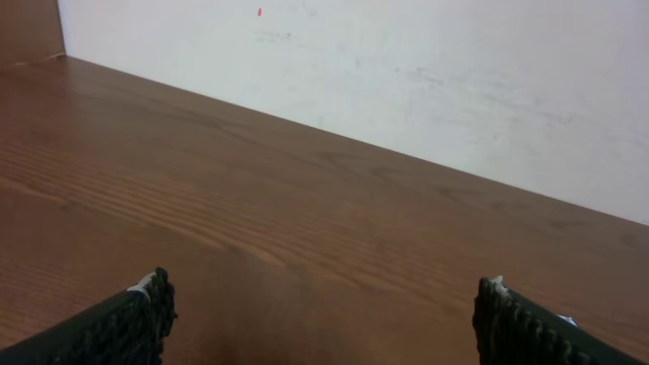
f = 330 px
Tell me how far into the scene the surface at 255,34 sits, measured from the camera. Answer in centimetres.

About 55.4 cm.

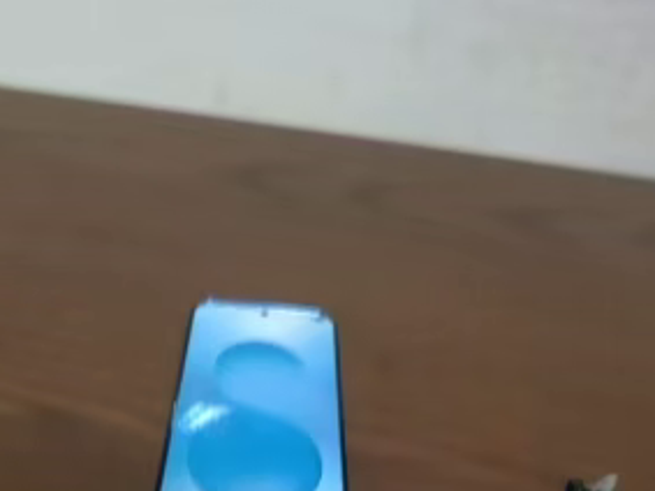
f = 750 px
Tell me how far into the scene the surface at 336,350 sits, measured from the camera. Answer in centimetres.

About 37.3 cm.

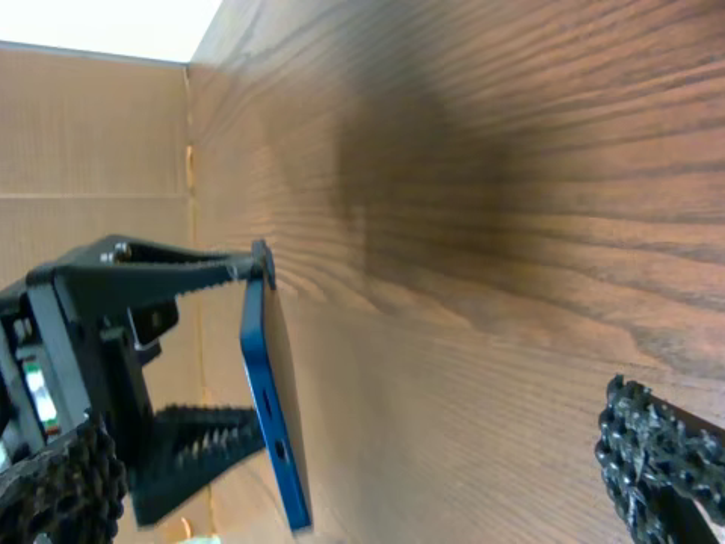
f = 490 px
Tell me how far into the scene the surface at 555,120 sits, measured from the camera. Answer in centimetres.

About 19.0 cm.

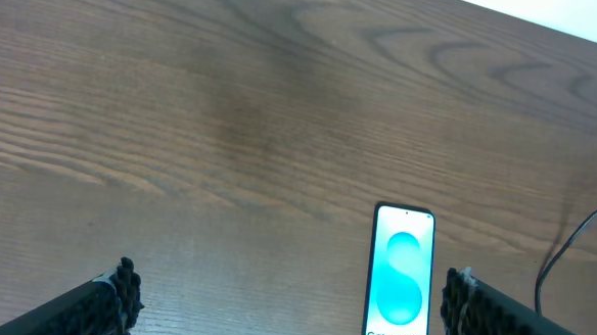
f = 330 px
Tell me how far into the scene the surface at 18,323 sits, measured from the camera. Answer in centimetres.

About 6.2 cm.

